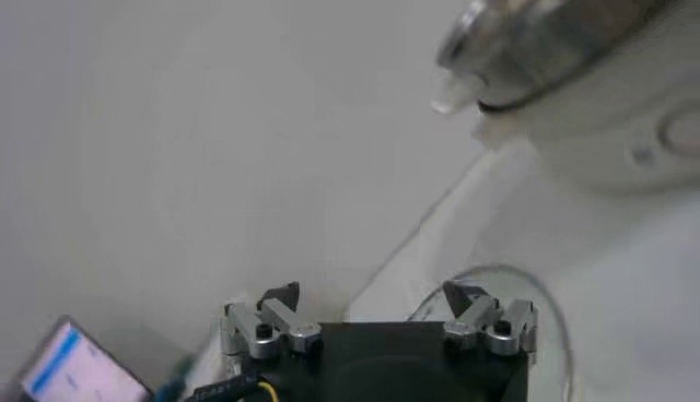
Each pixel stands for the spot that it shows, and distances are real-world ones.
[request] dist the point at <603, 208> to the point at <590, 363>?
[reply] 163 mm
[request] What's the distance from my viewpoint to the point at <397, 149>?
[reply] 697 mm
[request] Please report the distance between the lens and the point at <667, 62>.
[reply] 242 mm
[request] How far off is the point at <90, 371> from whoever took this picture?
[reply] 711 mm
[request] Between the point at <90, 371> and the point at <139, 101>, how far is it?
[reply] 545 mm
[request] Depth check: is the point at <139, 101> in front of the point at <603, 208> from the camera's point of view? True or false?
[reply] false
